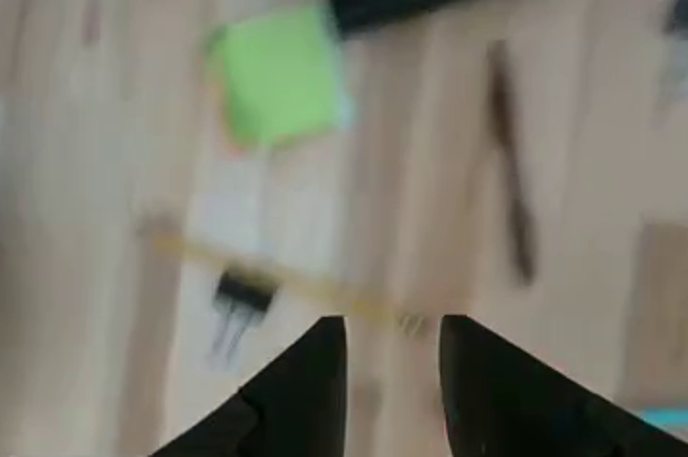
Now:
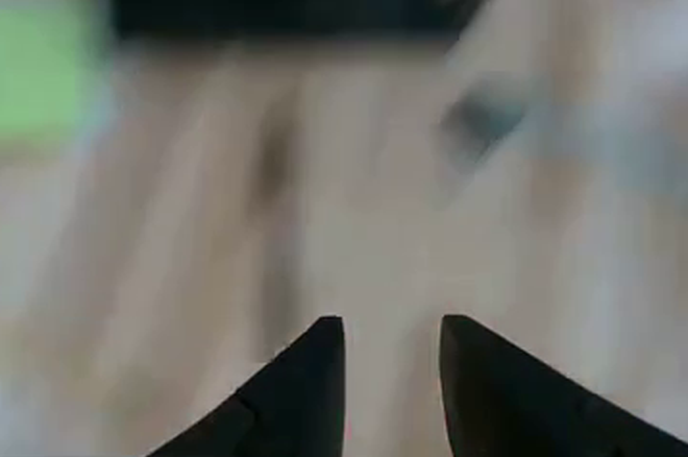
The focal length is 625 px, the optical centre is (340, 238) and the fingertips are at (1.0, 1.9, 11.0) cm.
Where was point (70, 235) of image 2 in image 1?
[348, 205]
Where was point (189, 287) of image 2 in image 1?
[446, 227]
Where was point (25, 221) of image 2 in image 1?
[314, 201]
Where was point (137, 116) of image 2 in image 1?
[381, 87]
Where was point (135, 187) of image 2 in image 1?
[390, 152]
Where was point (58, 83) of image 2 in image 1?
[311, 79]
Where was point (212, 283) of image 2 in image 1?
[464, 220]
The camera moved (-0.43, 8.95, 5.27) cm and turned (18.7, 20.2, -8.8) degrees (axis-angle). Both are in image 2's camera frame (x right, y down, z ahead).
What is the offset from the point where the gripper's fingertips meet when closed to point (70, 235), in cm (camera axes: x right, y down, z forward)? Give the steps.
Same point in image 1: (348, 205)
Lens distortion: small
Without the rotation = (348, 205) rotated by (-18.7, -20.2, 8.8) degrees = (102, 403)
Disparity in y = 403 - 235 = 168 px
Pixels from centre = 403 - 238 = 165 px
Depth = (focal length * move down - pixels from centre * move ahead) / disparity = (625 * 8.95 - 165 * 5.27) / 168 = (5593.75 - 869.55) / 168 = 4724.2 / 168 = 28.1 cm
Right of the camera = (x - centre x) * depth / focal length = (70 - 340) * 28.1 / 625 = -12.1 cm
Down from the camera = (y - centre y) * depth / focal length = (235 - 238) * 28.1 / 625 = -0.1 cm
From the fingertips = (right, down, depth) - fingertips = (-12.1, -0.1, 28.1) - (1.0, 1.9, 11.0) = (-13.1, -2.0, 17.1) cm
If I closed now, would that point be between the fingertips? no
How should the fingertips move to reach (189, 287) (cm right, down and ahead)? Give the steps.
Same point in image 1: (446, 227)
Lens distortion: small
Without the rotation = (446, 227) rotated by (-18.7, -20.2, 8.8) degrees = (206, 439)
Disparity in y = 439 - 287 = 152 px
Pixels from centre = 439 - 238 = 201 px
Depth = (focal length * move down - pixels from centre * move ahead) / disparity = (625 * 8.95 - 201 * 5.27) / 152 = (5593.75 - 1059.27) / 152 = 4534.48 / 152 = 29.8 cm
Right of the camera = (x - centre x) * depth / focal length = (189 - 340) * 29.8 / 625 = -7.2 cm
Down from the camera = (y - centre y) * depth / focal length = (287 - 238) * 29.8 / 625 = 2.3 cm
From the fingertips = (right, down, depth) - fingertips = (-7.2, 2.3, 29.8) - (1.0, 1.9, 11.0) = (-8.2, 0.4, 18.8) cm
If I closed now, would that point be between the fingertips? no
